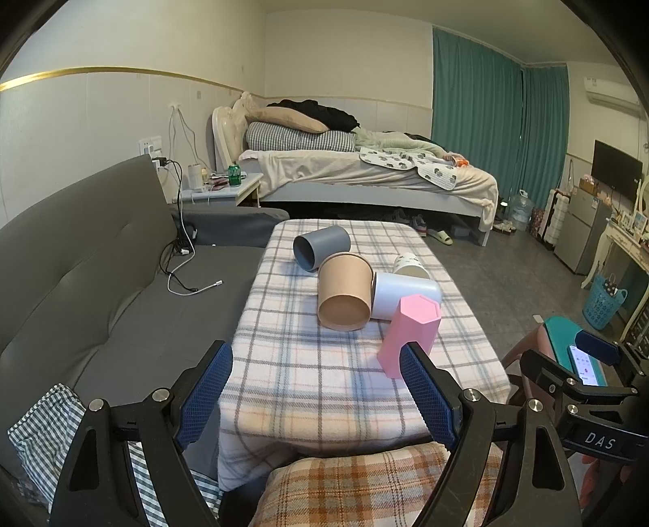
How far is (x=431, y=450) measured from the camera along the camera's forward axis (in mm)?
195

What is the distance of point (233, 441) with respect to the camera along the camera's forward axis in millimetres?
238

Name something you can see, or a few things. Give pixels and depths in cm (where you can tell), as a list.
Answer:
- grey sofa [89, 284]
- bed [365, 178]: 157.9 cm
- pale blue cup [405, 293]
- charging cable [180, 277]
- tan cup [344, 296]: 31.9 cm
- grey cup [320, 246]: 46.4 cm

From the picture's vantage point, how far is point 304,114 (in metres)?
1.611

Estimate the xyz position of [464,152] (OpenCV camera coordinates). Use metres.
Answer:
(2.031, -1.705, 2.636)

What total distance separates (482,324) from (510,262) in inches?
37.70

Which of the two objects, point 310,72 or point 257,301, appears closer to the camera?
point 257,301

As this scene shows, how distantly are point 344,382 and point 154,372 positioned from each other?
48.8 cm

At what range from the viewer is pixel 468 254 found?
5.361ft

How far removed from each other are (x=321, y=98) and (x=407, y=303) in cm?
309.5

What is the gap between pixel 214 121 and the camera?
1317 mm

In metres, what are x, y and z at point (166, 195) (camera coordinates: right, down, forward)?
(-0.769, -0.423, 1.075)

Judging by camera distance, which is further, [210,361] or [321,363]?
[321,363]

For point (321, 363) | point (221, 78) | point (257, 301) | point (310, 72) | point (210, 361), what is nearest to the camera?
point (210, 361)

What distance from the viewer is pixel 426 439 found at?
23.2 centimetres

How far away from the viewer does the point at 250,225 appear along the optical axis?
975 millimetres

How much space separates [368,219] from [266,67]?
2338 millimetres

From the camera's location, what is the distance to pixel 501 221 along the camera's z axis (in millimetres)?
2217
